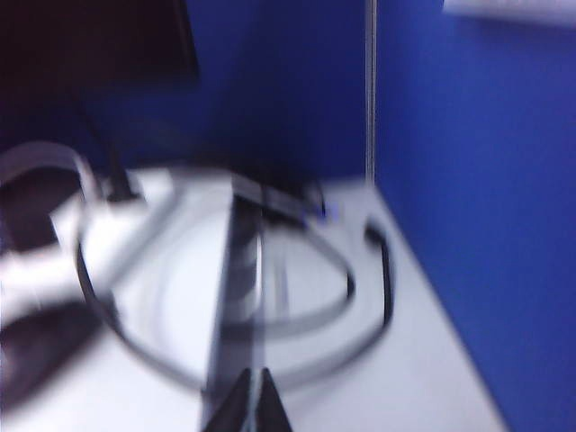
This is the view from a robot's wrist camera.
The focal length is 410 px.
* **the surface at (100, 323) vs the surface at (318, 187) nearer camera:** surface at (100, 323)
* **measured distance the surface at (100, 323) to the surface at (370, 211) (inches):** 14.2
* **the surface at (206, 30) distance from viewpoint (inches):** 19.4
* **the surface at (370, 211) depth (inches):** 21.6
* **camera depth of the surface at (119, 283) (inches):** 13.8
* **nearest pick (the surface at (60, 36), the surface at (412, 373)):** surface at (412, 373)
